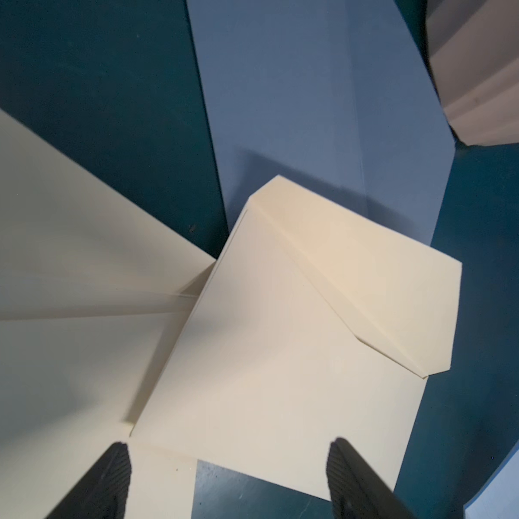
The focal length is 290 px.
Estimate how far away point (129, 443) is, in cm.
12.0
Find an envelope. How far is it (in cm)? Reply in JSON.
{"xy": [290, 350], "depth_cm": 15.8}
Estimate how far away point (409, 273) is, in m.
0.166
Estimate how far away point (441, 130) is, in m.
0.210
